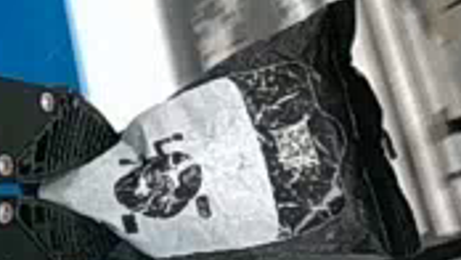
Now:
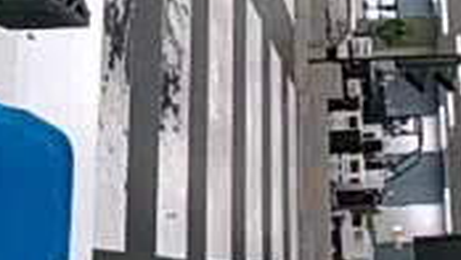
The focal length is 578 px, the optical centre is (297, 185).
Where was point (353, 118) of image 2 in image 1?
out of view
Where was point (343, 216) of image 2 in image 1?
out of view
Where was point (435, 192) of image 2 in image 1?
out of view
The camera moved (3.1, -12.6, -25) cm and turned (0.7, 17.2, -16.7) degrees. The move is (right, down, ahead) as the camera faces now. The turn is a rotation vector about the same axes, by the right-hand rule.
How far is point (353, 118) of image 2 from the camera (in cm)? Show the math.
Same point in image 1: out of view, so can't triangulate
Estimated depth ≈ 836.3 cm
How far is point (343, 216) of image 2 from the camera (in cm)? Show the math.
Same point in image 1: out of view, so can't triangulate
Estimated depth ≈ 864.7 cm
